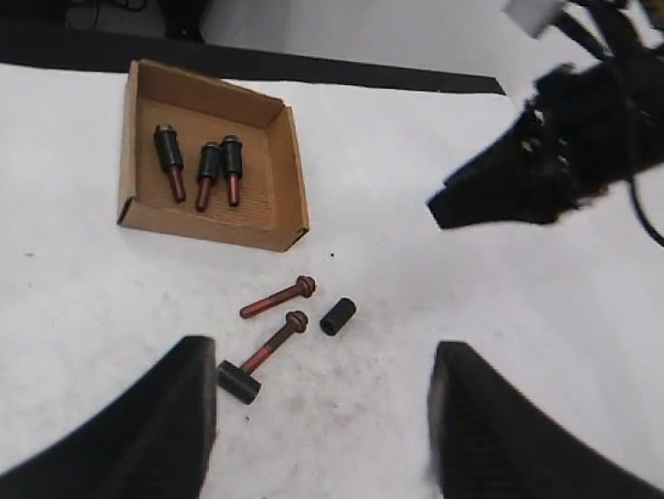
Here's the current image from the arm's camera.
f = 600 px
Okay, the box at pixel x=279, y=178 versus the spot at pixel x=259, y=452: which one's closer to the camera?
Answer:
The spot at pixel x=259, y=452.
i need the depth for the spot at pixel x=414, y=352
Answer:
Approximately 55.9 centimeters.
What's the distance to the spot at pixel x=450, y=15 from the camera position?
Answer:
Approximately 98.9 centimeters.
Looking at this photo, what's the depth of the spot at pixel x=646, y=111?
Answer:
Approximately 29.3 centimeters.
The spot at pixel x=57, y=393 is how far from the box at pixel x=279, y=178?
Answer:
Approximately 27.1 centimeters.
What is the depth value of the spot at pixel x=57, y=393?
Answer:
Approximately 38.8 centimeters.
